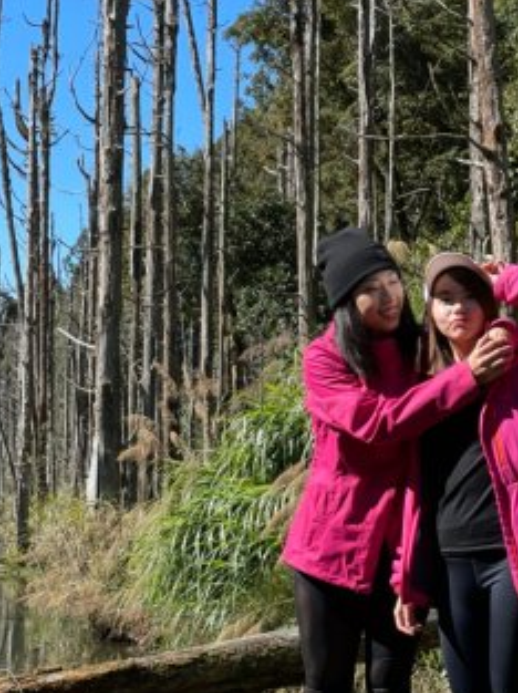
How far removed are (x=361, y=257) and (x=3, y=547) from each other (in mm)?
18933

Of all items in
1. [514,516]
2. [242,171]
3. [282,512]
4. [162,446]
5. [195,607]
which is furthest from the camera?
[242,171]

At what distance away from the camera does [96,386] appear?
47.5ft

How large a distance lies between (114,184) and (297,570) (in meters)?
11.1

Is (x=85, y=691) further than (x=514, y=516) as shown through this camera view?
Yes

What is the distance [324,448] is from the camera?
3.92m

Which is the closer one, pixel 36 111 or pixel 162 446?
pixel 162 446

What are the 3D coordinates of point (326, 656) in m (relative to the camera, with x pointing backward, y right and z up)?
(-3.81, 0.17, -0.77)

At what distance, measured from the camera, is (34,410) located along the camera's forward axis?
72.2 feet

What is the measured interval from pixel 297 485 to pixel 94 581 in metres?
4.42

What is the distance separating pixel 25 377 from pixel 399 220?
953 cm

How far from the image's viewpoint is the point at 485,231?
715cm

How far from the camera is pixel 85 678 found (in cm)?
618

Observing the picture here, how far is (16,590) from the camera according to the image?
56.5 feet

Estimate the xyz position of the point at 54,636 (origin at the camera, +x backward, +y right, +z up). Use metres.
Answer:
(-12.56, -1.69, -2.39)

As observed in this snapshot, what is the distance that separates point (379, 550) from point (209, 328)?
19621mm

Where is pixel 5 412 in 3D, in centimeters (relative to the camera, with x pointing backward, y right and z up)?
(-4832, -812, -212)

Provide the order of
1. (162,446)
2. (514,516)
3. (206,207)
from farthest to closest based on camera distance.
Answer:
(206,207), (162,446), (514,516)

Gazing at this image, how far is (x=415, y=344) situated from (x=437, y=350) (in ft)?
0.38

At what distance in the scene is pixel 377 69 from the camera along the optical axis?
90.3 ft

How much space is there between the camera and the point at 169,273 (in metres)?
20.6

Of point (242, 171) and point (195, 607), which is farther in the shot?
point (242, 171)

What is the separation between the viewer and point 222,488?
9730 millimetres
